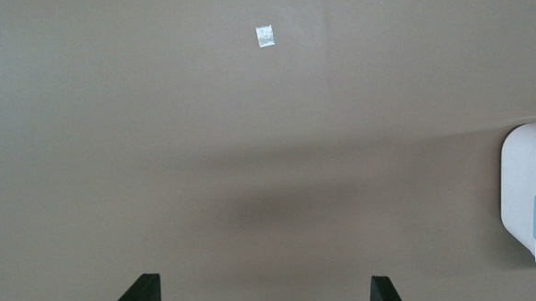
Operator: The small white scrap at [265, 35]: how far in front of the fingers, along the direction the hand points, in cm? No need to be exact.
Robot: 40 centimeters
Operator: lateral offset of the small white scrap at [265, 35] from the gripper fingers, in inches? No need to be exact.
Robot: Left: 1 inch
